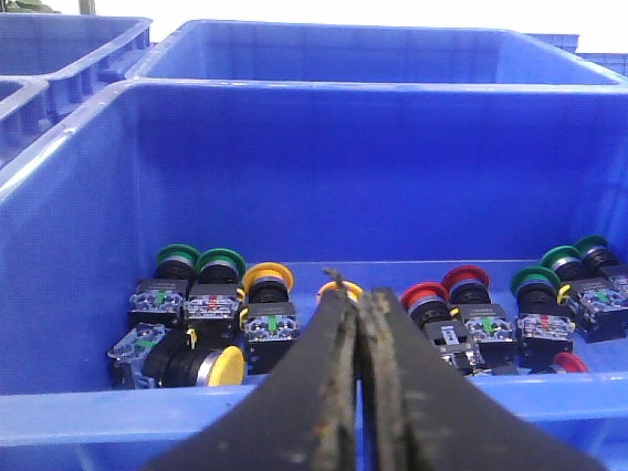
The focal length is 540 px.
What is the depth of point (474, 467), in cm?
5.7
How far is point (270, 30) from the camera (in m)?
0.71
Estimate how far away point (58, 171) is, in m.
0.28
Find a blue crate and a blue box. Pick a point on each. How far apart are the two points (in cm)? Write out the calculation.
Blue crate: at (100, 53), depth ≈ 49.2 cm
Blue box: at (207, 49), depth ≈ 69.9 cm
Offset across the image ≈ 7.4 cm
Depth offset = 69.9 - 49.2 = 20.7 cm
Total distance = √(offset across the image² + depth offset²) = √(7.4² + 20.7²) = 22.0 cm
